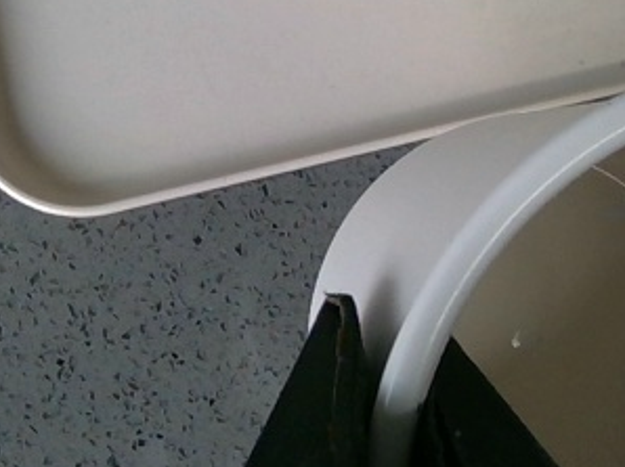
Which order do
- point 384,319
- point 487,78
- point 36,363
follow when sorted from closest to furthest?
point 384,319 < point 36,363 < point 487,78

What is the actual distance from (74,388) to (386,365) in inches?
6.42

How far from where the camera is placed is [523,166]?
7.7 cm

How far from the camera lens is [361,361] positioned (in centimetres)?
8.8

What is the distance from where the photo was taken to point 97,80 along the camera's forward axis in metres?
0.24

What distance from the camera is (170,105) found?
0.782 ft

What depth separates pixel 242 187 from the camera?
0.785 ft

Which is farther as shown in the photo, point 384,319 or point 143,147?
point 143,147

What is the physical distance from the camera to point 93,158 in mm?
234

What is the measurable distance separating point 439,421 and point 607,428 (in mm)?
109

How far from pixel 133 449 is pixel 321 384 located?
0.16 metres

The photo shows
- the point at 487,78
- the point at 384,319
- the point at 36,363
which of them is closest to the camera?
the point at 384,319

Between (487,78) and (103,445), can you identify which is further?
(487,78)

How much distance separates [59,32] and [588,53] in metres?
0.16

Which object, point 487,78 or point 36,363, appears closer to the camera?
point 36,363

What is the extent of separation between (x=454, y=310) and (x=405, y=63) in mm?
180

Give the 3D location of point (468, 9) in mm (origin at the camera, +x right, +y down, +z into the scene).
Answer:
(48, -69, 254)

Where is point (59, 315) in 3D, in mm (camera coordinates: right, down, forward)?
(-69, 22, 229)

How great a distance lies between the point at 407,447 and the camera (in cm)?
7.9

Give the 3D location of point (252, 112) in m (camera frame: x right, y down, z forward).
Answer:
(-0.017, -0.035, 0.241)

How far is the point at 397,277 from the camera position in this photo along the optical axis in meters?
0.09

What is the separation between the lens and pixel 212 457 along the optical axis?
23.2 centimetres

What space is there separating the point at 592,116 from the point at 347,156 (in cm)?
16.5
